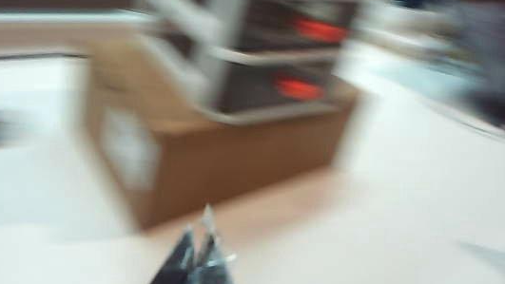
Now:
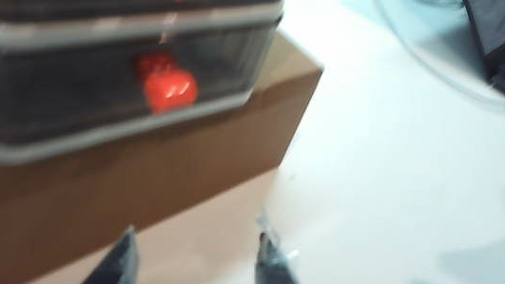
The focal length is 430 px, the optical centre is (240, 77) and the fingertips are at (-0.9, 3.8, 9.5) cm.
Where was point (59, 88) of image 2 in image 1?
[253, 87]
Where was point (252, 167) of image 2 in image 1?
[318, 159]
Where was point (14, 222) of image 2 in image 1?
[220, 162]
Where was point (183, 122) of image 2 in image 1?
[302, 116]
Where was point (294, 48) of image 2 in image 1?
[346, 83]
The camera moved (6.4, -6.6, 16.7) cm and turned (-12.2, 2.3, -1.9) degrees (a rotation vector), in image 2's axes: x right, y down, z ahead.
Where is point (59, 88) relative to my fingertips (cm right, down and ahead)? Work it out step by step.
Match in image 1: (253, 87)
Lens distortion: small
Without the rotation = (253, 87) rotated by (12.2, -2.3, 1.9) degrees = (237, -5)
Shift in x = 237 - 59 = 178 px
Pixels from centre = 237 - 240 = -3 px
Depth = (focal length * move right - pixels from centre * move ahead) / shift = (430 * 6.4 - (-3) * 16.7) / 178 = (2752 - (-50.1)) / 178 = 2802.1 / 178 = 15.7 cm
Right of the camera = (x - centre x) * depth / focal length = (59 - 240) * 15.7 / 430 = -6.6 cm
Down from the camera = (y - centre y) * depth / focal length = (88 - 77) * 15.7 / 430 = 0.4 cm
Offset = (right, down, depth) - fingertips = (-6.6, 0.4, 15.7) - (-0.9, 3.8, 9.5) = (-5.7, -3.4, 6.2) cm
Between the fingers? no
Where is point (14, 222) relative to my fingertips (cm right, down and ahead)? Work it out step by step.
Match in image 1: (220, 162)
Lens distortion: small
Without the rotation = (220, 162) rotated by (12.2, -2.3, 1.9) degrees = (202, 68)
Shift in x = 202 - 14 = 188 px
Pixels from centre = 202 - 240 = -38 px
Depth = (focal length * move right - pixels from centre * move ahead) / shift = (430 * 6.4 - (-38) * 16.7) / 188 = (2752 - (-634.6)) / 188 = 3386.6 / 188 = 18.0 cm
Right of the camera ≈ -9.3 cm
Down from the camera ≈ 6.0 cm
Offset = (right, down, depth) - fingertips = (-9.3, 6.0, 18.0) - (-0.9, 3.8, 9.5) = (-8.4, 2.2, 8.5) cm
Between the fingers? no
